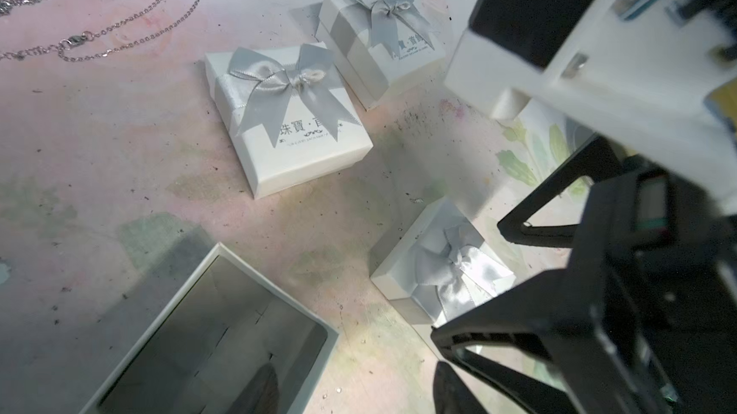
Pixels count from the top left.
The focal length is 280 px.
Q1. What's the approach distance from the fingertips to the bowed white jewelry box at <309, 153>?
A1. 8.5 cm.

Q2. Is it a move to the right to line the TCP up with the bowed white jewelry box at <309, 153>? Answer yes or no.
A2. No.

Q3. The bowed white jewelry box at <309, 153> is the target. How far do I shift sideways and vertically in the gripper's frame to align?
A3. 2.4 cm to the left and 4.2 cm up.

